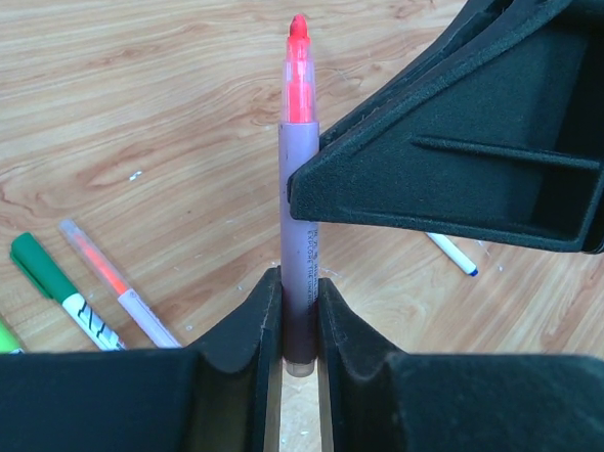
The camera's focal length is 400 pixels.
Operator: Which is at a greater distance from the camera, the spot at [338, 424] or the spot at [426, 345]?
Robot: spot at [426, 345]
Operator: Quick one: depth of the spot at [584, 76]? In cm, please. Digits only.
Robot: 10.4
Operator: The spot at [513, 150] nearer to the lens than the spot at [160, 10]?
Robot: yes
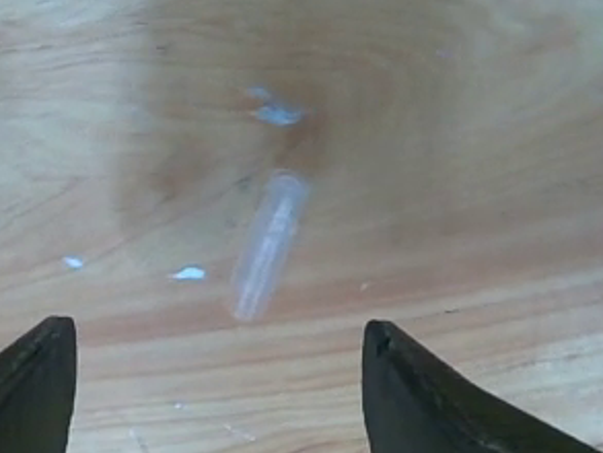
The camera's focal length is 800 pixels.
Operator: Which is at a greater distance from the camera, the spot at [554, 31] or the spot at [492, 279]?
Robot: spot at [492, 279]
Operator: Quick one: depth of the spot at [143, 46]? In cm, please. Digits only.
Robot: 14.7
Operator: The spot at [206, 208] nearer to the lens than the spot at [1, 429]?
Robot: no
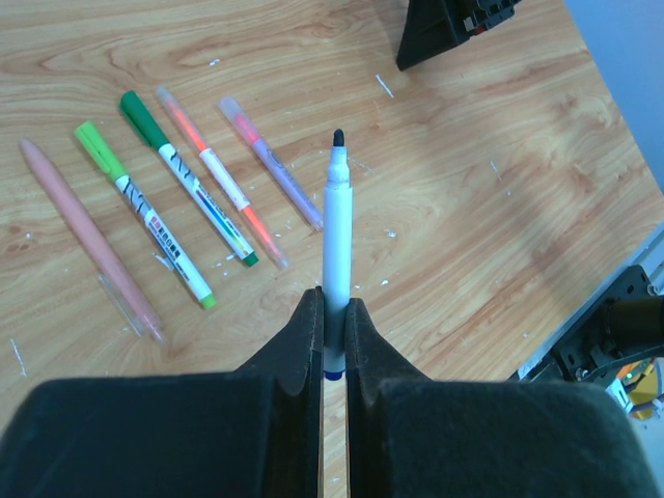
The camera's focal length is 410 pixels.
Operator: Which is at a greater distance from the camera, the spot at [211, 171] or the spot at [588, 425]?
Robot: spot at [211, 171]
Operator: Quick one: depth of the spot at [542, 139]? In cm, please. Digits only.
Robot: 47.1
Operator: The spot at [389, 263] nearer to the lens than the spot at [50, 105]?
Robot: no
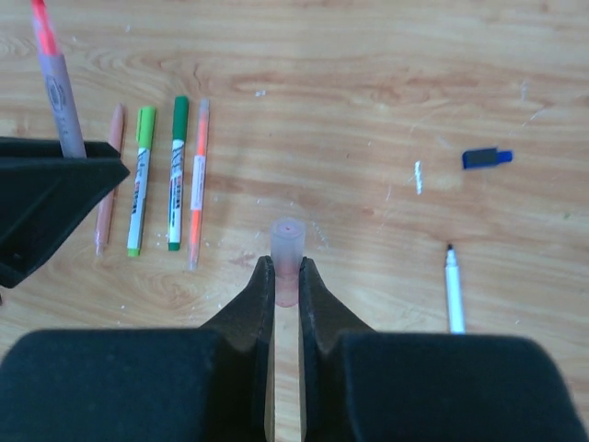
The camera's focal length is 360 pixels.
Operator: Which is at a greater distance from the camera, the spot at [521, 29] or the spot at [437, 354]?
Robot: spot at [521, 29]
Operator: Quick one: depth of the spot at [186, 215]? In cm, please. Digits only.
Robot: 32.2
Operator: The spot at [572, 29] nearer to the lens than the spot at [228, 362]?
Robot: no
